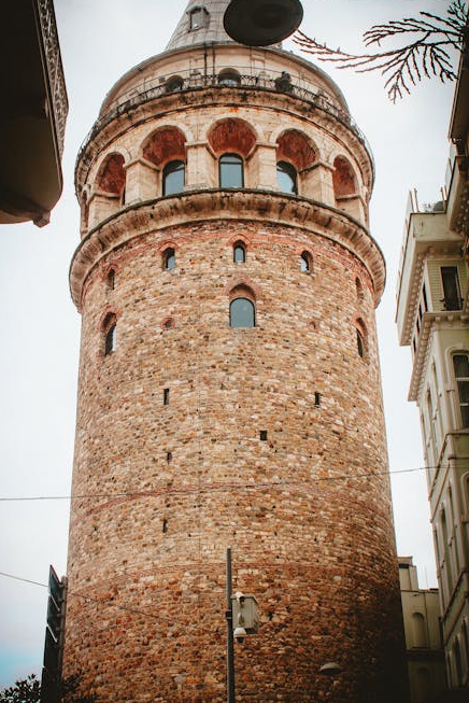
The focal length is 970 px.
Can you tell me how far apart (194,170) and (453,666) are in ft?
50.4

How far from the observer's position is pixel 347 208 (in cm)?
3047

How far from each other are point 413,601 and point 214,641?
860 inches

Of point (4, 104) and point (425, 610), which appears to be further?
point (425, 610)

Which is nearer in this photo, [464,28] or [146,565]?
[464,28]

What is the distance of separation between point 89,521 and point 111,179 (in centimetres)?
1159

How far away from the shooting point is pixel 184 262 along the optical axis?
26.2 metres

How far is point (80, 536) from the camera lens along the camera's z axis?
24202 mm

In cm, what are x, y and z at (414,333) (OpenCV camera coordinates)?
(551, -56, 2977)

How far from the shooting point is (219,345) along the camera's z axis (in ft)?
81.0

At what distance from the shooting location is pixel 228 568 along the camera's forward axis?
15.9 m

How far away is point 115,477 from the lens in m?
23.9

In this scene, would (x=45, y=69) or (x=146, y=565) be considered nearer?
(x=45, y=69)

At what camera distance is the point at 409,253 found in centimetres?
2755

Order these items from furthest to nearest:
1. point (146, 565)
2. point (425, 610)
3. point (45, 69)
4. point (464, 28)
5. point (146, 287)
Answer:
point (425, 610) → point (146, 287) → point (146, 565) → point (45, 69) → point (464, 28)

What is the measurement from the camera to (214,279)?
84.5 feet

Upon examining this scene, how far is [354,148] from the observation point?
102 ft

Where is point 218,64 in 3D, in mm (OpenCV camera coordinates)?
(-492, -9058, 30582)

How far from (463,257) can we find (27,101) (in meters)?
19.2

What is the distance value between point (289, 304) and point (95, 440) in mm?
6233

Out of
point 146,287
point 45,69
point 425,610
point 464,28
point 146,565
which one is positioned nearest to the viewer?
point 464,28

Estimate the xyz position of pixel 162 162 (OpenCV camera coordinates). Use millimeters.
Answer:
(-2192, -5800, 29706)

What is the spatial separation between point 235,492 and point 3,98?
48.5 feet
